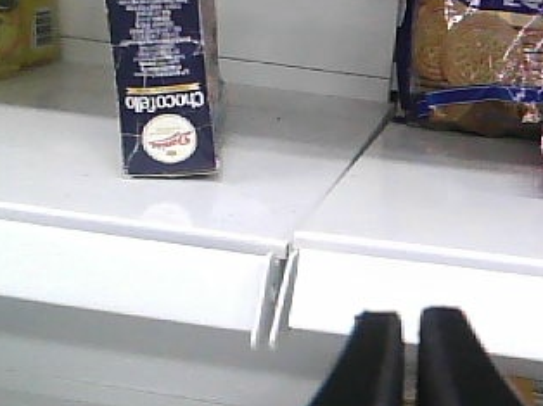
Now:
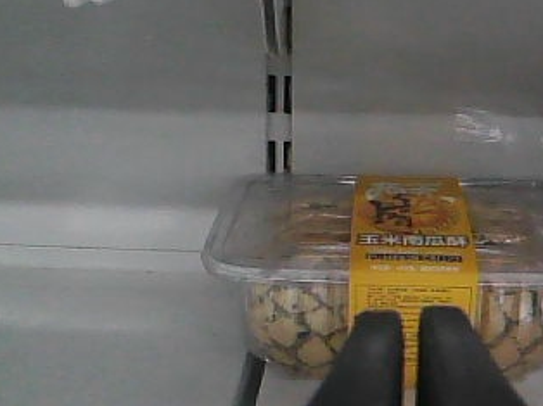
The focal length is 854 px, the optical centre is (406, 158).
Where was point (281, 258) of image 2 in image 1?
out of view
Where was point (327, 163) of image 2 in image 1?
hidden
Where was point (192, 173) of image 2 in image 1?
[296, 348]
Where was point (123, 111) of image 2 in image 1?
hidden
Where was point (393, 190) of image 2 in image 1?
hidden
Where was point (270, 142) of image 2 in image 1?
hidden
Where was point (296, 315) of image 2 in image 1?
out of view
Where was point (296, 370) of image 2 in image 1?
out of view
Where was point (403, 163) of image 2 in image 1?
hidden
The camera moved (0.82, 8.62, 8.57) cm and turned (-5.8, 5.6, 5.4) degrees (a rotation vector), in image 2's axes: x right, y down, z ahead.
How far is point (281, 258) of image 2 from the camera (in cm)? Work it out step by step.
Same point in image 1: out of view, so can't triangulate
Estimated depth ~ 49.2 cm
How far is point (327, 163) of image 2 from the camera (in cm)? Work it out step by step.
Same point in image 1: hidden, so can't triangulate
Estimated depth ~ 61.8 cm
